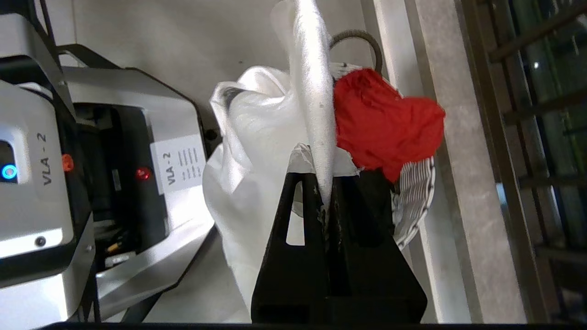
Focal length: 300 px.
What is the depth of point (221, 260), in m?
0.794
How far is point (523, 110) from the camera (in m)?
0.543
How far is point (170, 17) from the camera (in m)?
0.853
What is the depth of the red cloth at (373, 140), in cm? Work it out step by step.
Actual span ≈ 15.2 cm
Endpoints: (360, 167), (398, 93)
Apparent span = √((398 − 360)² + (167 − 93)²) = 83 px
Depth = focal length × actual span ÷ apparent span = 300 × 15.2 ÷ 83 = 54.9 cm
